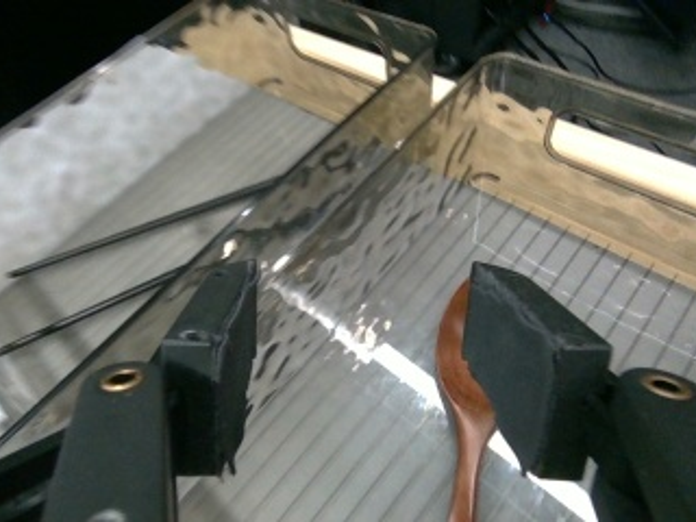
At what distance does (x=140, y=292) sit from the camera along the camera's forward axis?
0.26 m

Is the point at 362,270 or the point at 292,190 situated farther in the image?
the point at 362,270

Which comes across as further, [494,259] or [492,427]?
[494,259]

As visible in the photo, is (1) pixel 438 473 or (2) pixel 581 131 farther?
(2) pixel 581 131

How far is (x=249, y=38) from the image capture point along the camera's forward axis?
32.7 cm

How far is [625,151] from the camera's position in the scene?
0.726 ft

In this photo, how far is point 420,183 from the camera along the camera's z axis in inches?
9.04

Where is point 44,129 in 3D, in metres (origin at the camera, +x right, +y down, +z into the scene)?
(-0.169, -0.073, 0.250)

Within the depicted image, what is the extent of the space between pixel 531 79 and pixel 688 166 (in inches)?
2.94

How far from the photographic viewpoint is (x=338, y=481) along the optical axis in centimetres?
19.5

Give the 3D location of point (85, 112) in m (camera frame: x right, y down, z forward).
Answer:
(-0.152, -0.086, 0.262)

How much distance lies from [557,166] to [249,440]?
0.20 meters

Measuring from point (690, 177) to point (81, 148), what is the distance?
31.3 cm

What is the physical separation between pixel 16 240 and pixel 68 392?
0.545ft

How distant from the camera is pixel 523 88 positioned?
0.729 ft

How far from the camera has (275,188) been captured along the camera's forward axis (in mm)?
188

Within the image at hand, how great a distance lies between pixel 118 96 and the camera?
273mm

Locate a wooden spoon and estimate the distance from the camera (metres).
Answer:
(462, 401), 0.195 metres
